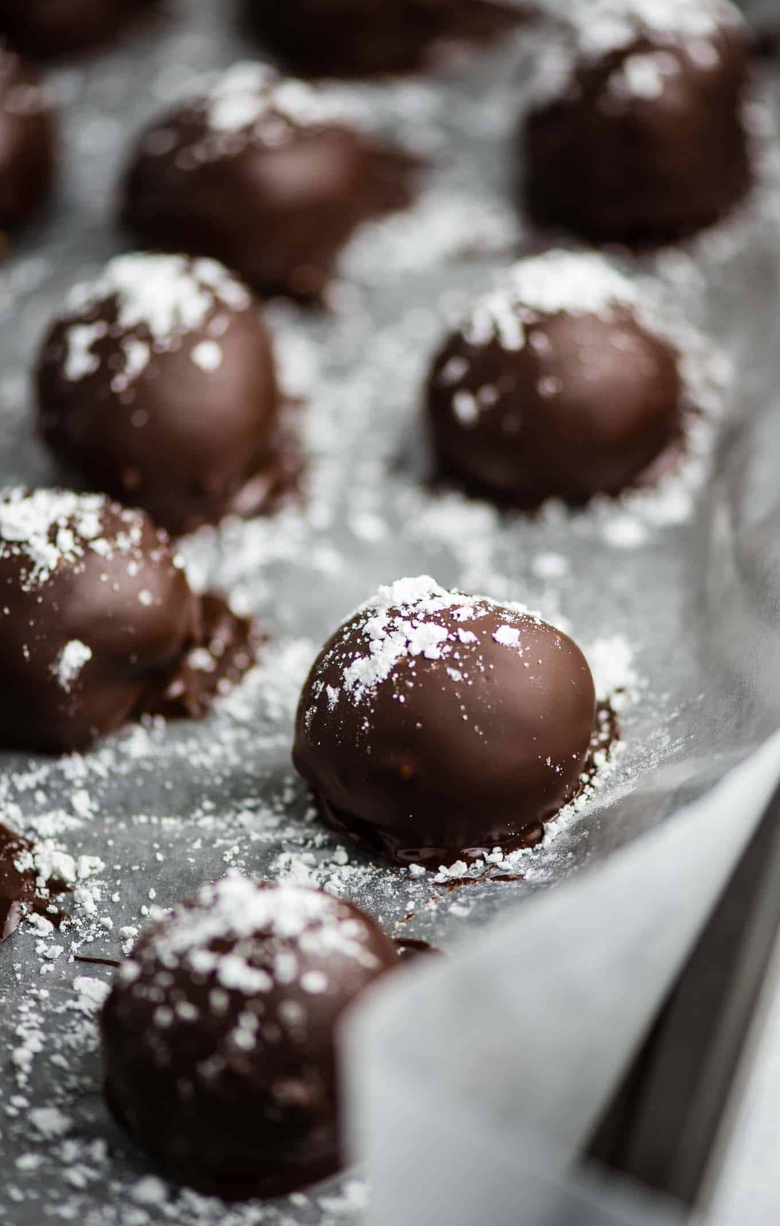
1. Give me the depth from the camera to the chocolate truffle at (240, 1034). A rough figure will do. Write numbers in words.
eight inches
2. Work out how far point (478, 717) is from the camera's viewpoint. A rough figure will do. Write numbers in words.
nine inches
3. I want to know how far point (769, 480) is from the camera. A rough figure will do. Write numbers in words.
eleven inches
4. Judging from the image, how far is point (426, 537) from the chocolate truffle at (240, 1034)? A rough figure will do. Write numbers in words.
four inches
